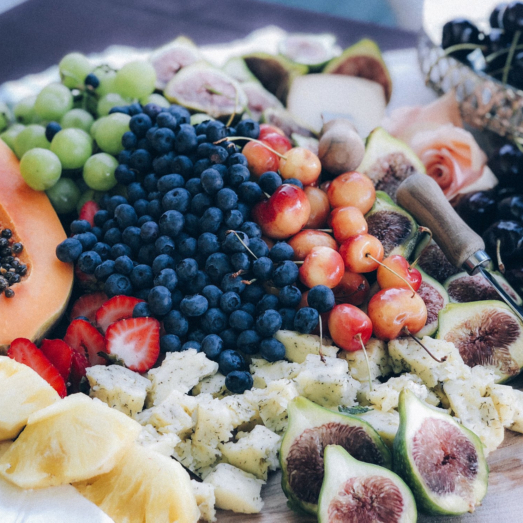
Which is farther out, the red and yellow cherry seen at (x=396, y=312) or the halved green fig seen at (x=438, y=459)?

The red and yellow cherry, I'd say.

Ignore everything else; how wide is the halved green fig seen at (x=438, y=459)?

About 3.4 cm, judging by the image.

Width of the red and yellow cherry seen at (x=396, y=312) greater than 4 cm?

no

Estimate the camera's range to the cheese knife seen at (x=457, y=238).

It's about 34.7 cm away.

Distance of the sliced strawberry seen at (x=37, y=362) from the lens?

Somewhere near 31.0 cm.

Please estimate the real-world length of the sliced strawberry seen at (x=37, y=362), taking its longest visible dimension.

3.3 cm.

